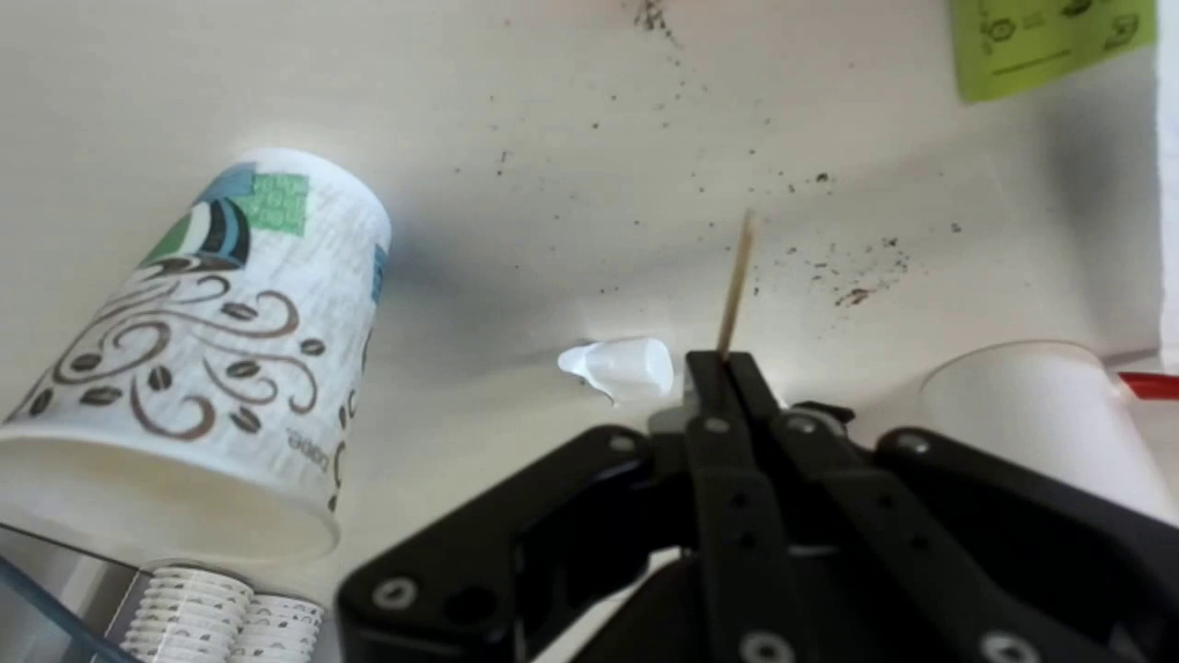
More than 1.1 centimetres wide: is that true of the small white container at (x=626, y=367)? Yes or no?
yes
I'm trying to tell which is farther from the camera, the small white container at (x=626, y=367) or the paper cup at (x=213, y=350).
the small white container
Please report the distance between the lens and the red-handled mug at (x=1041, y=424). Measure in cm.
27.0 centimetres
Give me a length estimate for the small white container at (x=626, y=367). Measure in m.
0.042 metres
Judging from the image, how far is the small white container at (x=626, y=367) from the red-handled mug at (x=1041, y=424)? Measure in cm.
16.7 centimetres
